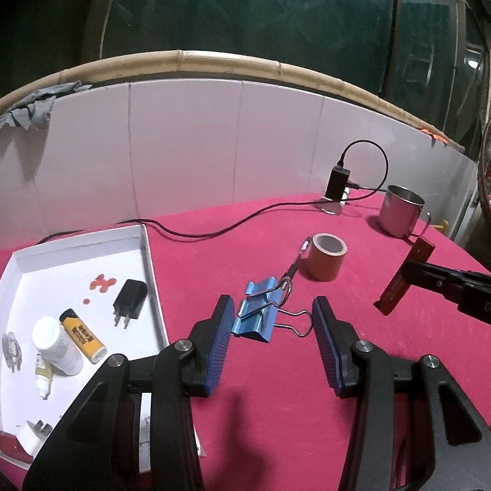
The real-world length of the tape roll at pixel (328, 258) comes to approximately 68 millimetres.
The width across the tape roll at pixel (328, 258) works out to 45 millimetres.
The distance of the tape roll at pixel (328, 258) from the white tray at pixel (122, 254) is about 295 millimetres.
